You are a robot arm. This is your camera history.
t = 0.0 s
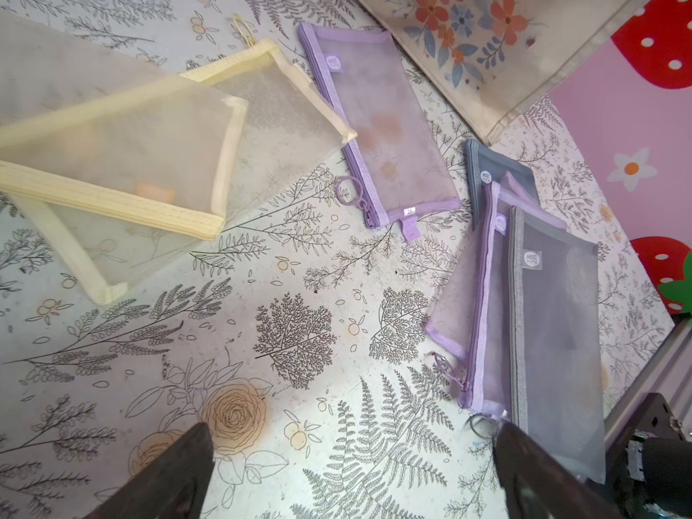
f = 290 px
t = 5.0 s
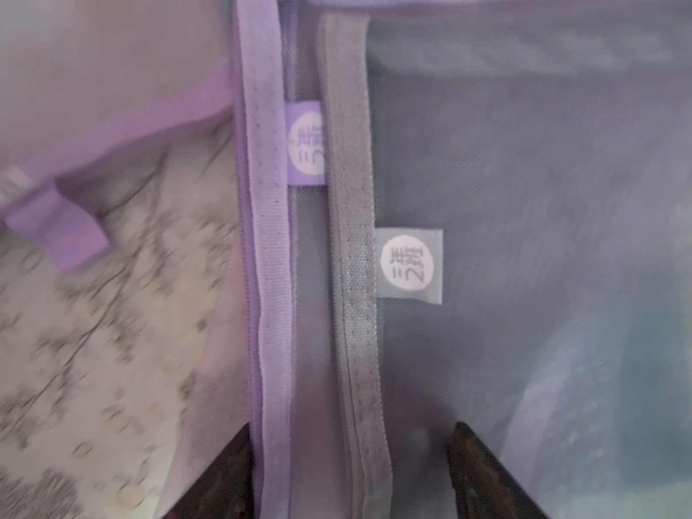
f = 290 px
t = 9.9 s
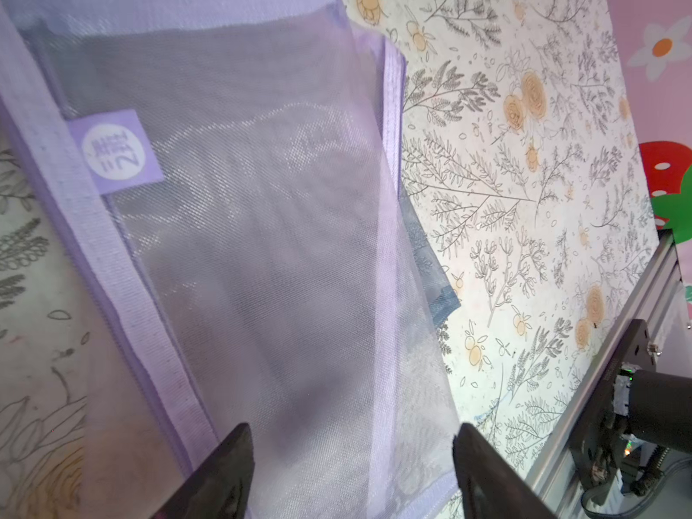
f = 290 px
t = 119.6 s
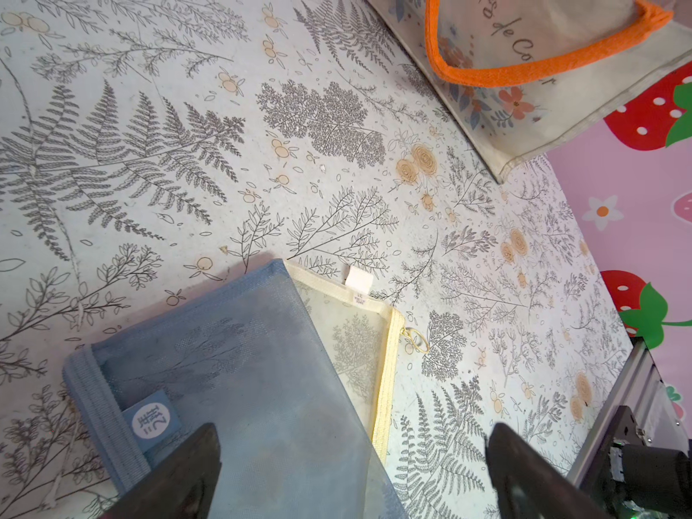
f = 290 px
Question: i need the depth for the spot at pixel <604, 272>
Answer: approx. 20.7 inches

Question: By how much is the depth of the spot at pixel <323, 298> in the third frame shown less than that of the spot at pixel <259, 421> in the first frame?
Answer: 1.9 inches

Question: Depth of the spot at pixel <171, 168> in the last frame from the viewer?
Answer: approx. 7.7 inches

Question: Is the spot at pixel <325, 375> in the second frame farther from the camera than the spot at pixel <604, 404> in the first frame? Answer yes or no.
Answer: no

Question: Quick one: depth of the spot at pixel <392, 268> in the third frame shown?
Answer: approx. 6.2 inches

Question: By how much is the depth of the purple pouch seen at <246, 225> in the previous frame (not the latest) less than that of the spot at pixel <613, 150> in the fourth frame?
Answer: 14.4 inches

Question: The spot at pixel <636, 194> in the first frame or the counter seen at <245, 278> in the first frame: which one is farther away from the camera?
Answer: the spot at pixel <636, 194> in the first frame

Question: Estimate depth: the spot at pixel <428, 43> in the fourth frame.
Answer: approx. 11.3 inches

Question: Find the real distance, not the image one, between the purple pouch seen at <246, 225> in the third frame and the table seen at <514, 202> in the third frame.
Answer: approx. 7.9 inches

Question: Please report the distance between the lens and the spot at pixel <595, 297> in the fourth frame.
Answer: approx. 17.9 inches

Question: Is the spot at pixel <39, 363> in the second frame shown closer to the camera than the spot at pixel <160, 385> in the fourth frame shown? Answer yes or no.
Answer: yes

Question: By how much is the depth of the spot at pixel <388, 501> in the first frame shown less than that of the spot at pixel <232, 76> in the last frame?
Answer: 1.8 inches

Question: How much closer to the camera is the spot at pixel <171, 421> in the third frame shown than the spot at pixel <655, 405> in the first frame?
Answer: 8.3 inches

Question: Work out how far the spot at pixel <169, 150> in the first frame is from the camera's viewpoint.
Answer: approx. 8.6 inches

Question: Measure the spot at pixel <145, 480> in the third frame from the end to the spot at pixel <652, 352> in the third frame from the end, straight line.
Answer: approx. 6.6 inches

